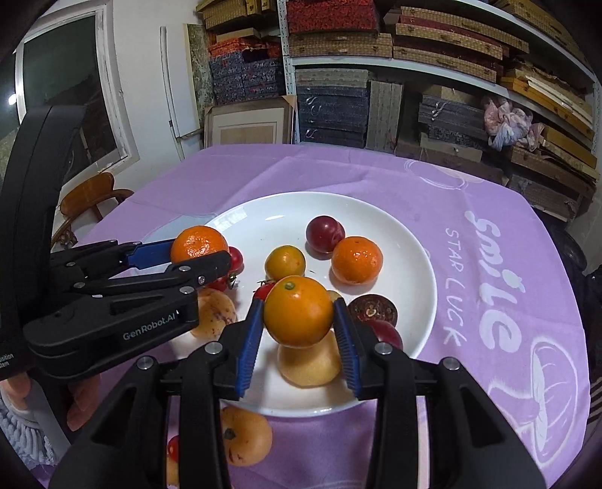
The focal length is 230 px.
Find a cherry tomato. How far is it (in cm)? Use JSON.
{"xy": [324, 231], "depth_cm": 23.1}
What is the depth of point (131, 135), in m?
0.962
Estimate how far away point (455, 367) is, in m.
0.057
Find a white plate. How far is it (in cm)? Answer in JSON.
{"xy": [266, 223], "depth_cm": 29.2}
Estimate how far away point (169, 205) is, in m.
0.402
